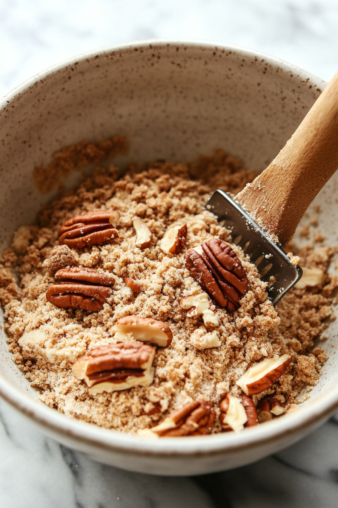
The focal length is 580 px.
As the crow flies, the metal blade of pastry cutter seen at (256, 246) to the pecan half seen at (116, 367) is 8 centimeters.
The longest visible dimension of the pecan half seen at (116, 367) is 3 centimeters.
